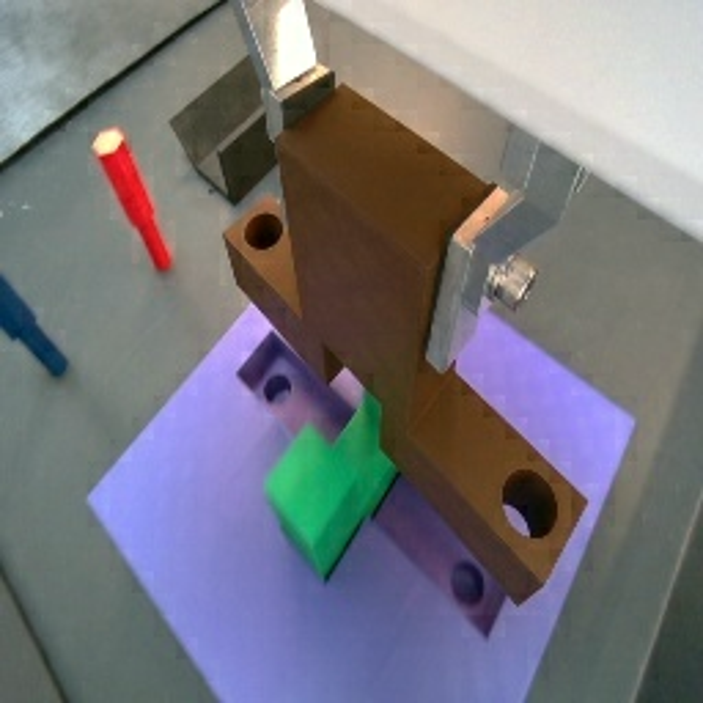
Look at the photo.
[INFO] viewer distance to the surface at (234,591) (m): 0.224
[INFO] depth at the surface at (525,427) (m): 0.252
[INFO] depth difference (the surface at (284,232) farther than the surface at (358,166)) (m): 0.091
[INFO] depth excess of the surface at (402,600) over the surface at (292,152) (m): 0.080
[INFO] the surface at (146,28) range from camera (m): 0.522
